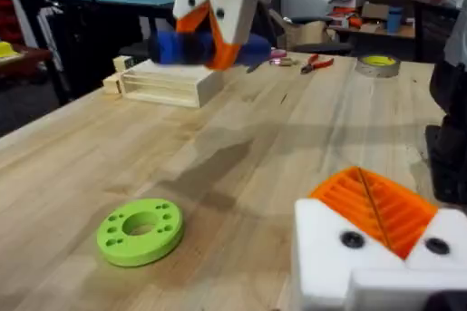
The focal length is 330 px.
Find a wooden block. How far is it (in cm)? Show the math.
Position in the image: (178, 85)
Edge pixels: (120, 77), (221, 89)
Size in pixels = √((221 − 120)² + (89 − 77)²) = 102 px
True size ≈ 21.0 cm
Depth = focal length × true size ÷ size in pixels = 330 × 21.0 ÷ 102 = 67.9 cm
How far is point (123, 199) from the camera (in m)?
0.43
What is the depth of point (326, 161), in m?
0.50
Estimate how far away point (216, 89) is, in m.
0.71
